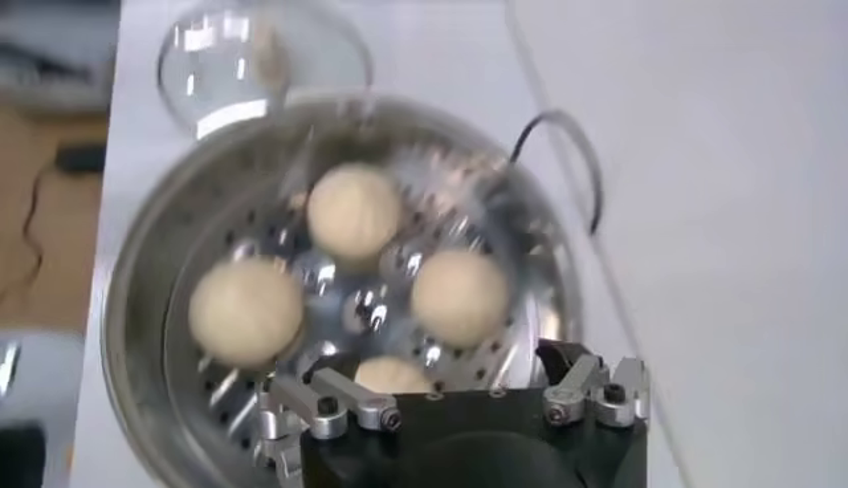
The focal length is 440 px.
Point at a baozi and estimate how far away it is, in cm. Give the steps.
Pixel: (351, 211)
Edge pixels: (329, 251), (379, 171)
Span in pixels = √((379 - 329)² + (251 - 171)²) = 94 px
Physical span ≈ 7.5 cm
Depth = focal length · physical span / span in pixels = 440 · 7.5 / 94 = 35.1 cm
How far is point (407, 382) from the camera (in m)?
0.288
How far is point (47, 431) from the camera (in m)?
0.794
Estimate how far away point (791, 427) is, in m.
0.524
